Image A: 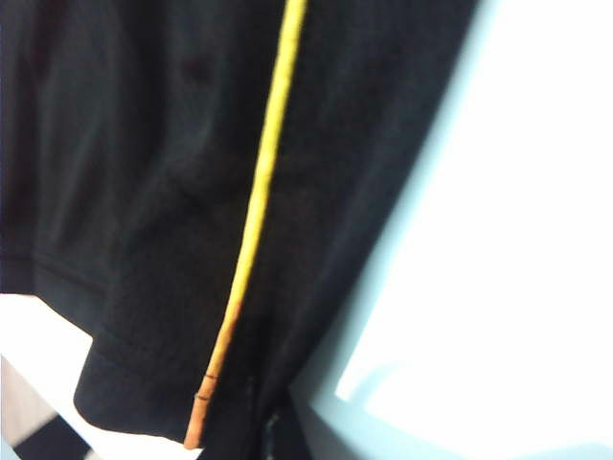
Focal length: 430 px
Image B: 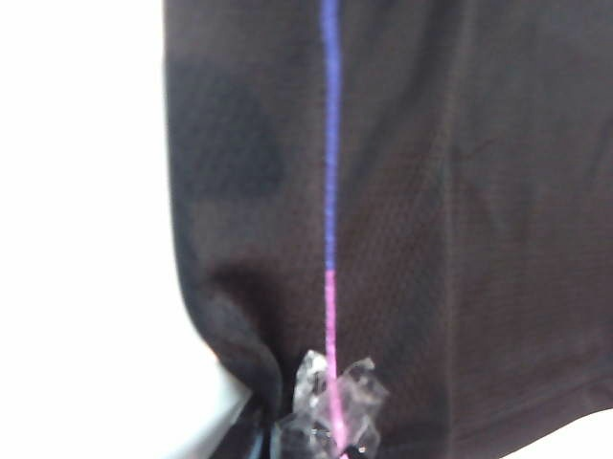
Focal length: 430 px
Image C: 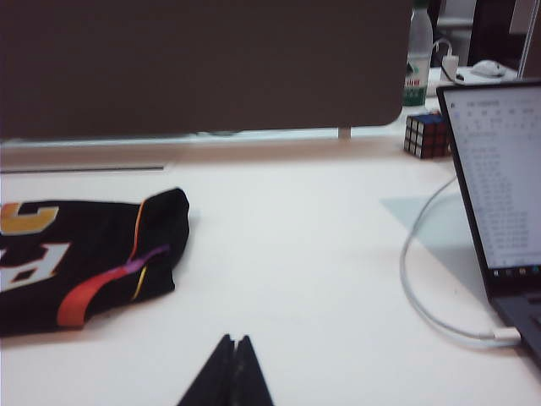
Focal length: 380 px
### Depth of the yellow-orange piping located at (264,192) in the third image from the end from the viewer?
10.2cm.

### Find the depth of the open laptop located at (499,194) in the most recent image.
35.4cm.

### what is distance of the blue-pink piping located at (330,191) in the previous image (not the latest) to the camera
11.4cm.

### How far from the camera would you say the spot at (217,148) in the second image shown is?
9.6cm.

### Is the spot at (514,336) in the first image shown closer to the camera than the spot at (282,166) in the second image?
Yep.

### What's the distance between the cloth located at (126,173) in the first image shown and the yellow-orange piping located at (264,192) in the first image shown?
5.5cm.

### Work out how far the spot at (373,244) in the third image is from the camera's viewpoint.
42.1cm.

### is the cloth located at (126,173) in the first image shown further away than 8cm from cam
Yep.

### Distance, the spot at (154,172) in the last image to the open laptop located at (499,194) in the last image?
48.8cm.

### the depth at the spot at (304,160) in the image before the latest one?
10.9cm.

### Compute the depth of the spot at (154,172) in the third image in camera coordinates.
62.8cm.

